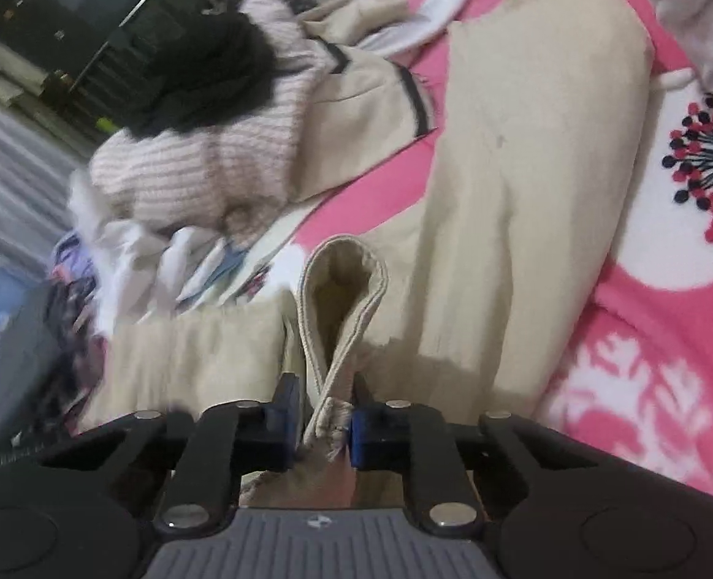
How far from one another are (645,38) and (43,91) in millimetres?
3260

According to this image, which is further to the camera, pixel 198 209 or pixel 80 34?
pixel 80 34

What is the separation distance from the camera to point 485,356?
0.22 metres

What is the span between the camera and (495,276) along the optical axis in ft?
0.79

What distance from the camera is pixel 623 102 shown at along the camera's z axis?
23.6 cm

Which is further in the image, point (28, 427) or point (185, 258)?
point (28, 427)

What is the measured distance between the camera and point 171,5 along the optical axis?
8.378 ft

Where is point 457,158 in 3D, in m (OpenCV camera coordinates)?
(0.075, -0.094, 0.319)

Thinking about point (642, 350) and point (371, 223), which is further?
point (371, 223)

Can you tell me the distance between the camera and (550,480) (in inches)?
2.60

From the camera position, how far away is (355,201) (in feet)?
1.39

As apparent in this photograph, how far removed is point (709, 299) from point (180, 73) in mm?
516

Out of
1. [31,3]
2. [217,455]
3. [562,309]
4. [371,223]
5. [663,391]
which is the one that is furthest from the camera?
[31,3]

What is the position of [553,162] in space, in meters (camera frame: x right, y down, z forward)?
(0.118, -0.073, 0.245)

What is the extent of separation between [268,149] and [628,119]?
321mm

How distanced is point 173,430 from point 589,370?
19.5cm

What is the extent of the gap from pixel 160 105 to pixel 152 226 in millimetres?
142

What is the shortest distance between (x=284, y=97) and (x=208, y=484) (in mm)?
420

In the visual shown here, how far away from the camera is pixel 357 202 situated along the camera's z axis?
0.42 m

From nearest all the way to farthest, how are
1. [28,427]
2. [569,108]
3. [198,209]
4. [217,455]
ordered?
[217,455]
[569,108]
[198,209]
[28,427]

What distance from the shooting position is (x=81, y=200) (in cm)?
45.9

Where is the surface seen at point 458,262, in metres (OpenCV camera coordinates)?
(0.060, -0.015, 0.261)

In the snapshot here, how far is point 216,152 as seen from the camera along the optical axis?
435 millimetres
